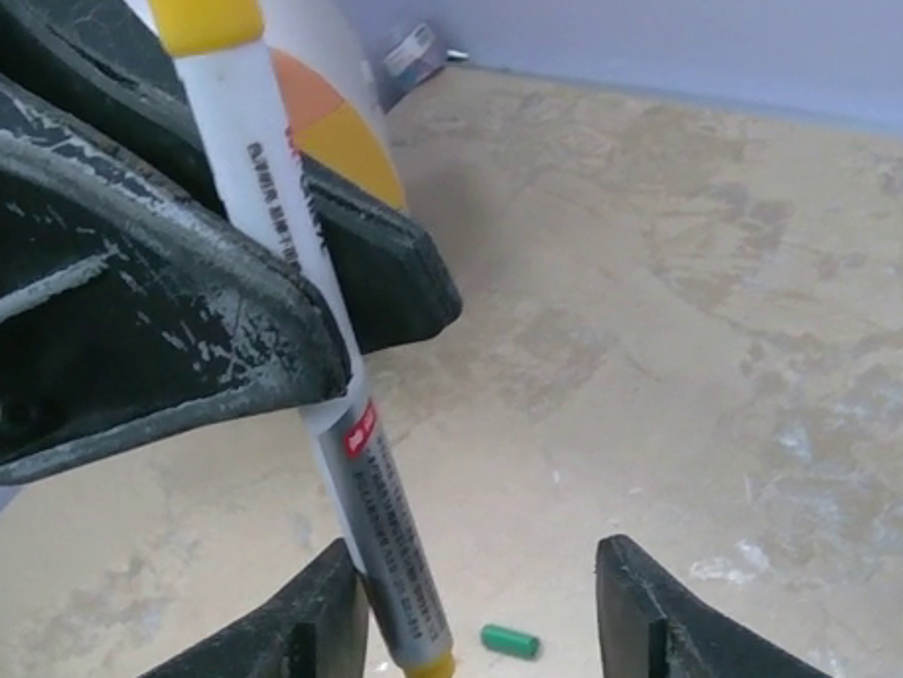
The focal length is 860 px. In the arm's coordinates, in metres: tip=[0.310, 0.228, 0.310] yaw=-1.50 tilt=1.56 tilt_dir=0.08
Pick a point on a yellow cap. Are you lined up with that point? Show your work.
Yellow cap: pixel (200, 20)
Spot straight below the gripper: (482, 551)
Error right in the picture: about 0.007 m (measured parallel to the ground, though from here the point appears left of the landing spot)
Error up in the picture: about 0.006 m
Picture right, in the arm's axes = (cos(yaw), sin(yaw)) = (cos(-1.50), sin(-1.50)) = (0.071, -0.997)
Picture up, in the arm's axes = (-sin(yaw), cos(yaw)) = (0.997, 0.071)
Move = error right * picture right + error up * picture up = 0.007 * (0.071, -0.997) + 0.006 * (0.997, 0.071) = (0.006, -0.007) m
New position = tip + move = (0.310, 0.228) + (0.006, -0.007) = (0.316, 0.221) m
Length of the move = sqrt(0.006^2 + (-0.007)^2) = 0.009 m
Lined up (within 0.02 m)? 0.009 < 0.02, so yes
